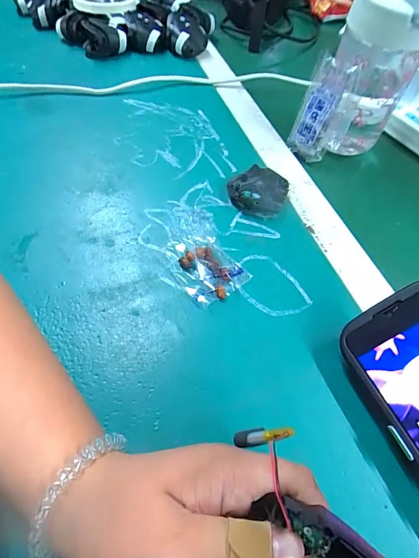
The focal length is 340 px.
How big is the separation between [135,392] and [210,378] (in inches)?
2.16

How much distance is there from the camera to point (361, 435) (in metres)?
0.237

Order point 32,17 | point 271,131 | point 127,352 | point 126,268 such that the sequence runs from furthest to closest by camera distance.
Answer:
point 32,17 > point 271,131 > point 126,268 > point 127,352

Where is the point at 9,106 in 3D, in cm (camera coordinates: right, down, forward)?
(-24.7, -21.3, 41.7)

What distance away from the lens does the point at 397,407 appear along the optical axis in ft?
0.724

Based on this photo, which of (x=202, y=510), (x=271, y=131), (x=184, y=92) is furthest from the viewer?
(x=184, y=92)

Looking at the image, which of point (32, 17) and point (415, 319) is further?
point (32, 17)

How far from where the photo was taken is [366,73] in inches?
13.28

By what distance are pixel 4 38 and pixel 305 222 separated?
57.0 centimetres

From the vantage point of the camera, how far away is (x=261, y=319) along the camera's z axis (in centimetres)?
27.9

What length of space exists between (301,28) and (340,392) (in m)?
0.652

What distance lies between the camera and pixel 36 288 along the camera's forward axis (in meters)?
0.284

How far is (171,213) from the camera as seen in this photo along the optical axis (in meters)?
0.336

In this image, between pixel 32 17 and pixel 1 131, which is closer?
pixel 1 131

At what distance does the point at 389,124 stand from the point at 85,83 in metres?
0.383

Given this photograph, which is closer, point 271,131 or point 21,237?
point 21,237

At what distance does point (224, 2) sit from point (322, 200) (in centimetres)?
54.4

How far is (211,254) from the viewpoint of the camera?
0.307 meters

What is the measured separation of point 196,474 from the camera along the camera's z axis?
0.494ft

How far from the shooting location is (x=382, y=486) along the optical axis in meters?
0.220

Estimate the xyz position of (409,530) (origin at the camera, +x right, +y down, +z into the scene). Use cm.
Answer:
(12.3, 15.5, 20.8)

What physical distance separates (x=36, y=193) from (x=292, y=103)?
0.372 metres

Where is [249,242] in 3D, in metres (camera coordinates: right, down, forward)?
(0.038, -0.035, 0.322)
